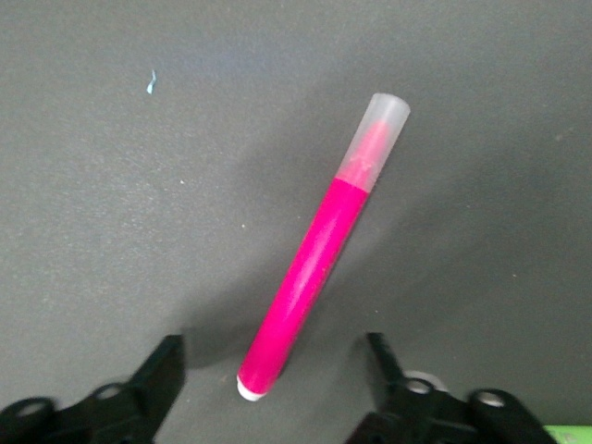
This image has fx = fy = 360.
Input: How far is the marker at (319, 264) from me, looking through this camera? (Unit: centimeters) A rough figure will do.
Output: 14 cm
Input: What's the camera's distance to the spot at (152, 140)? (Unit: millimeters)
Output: 142 mm
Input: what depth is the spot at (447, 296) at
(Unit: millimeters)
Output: 157 mm
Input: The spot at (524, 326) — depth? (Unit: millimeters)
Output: 160 mm
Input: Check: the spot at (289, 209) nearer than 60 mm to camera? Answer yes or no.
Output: No
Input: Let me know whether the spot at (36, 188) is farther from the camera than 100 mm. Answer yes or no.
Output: Yes
